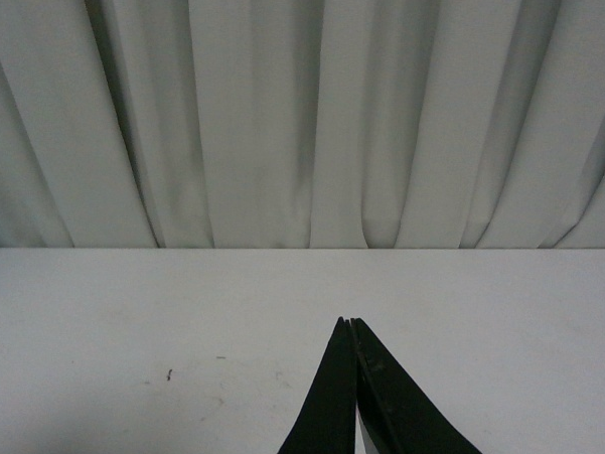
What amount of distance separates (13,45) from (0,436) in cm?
41.5

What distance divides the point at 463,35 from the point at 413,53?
0.058 meters

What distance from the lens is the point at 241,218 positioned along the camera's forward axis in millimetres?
596

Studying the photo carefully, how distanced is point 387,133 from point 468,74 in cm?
11.6

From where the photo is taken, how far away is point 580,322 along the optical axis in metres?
0.487

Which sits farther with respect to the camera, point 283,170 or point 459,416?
point 283,170

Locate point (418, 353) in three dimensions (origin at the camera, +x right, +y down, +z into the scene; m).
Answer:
(0.130, 0.142, 0.445)

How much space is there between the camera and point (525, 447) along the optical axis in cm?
34.7

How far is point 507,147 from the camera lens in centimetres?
53.7

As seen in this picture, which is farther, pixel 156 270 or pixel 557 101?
pixel 156 270

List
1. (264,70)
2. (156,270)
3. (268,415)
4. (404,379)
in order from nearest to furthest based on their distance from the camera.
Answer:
(404,379) → (268,415) → (264,70) → (156,270)

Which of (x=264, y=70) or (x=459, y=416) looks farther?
(x=264, y=70)

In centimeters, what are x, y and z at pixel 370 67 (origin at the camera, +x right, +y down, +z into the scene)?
(8.1, -18.7, 47.5)

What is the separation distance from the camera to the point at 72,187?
56.8 cm

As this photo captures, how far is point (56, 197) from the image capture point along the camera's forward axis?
1.900 ft

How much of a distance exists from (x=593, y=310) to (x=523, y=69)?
0.315m

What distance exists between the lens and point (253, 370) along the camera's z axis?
422 millimetres

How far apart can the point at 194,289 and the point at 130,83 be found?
27.3 centimetres

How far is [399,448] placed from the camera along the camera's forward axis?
0.060 m

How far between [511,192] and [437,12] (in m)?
0.261

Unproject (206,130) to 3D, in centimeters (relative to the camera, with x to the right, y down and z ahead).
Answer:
(-12.1, -12.2, 50.9)

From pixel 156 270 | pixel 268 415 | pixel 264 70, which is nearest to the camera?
pixel 268 415

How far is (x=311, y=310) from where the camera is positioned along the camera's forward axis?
1.669ft
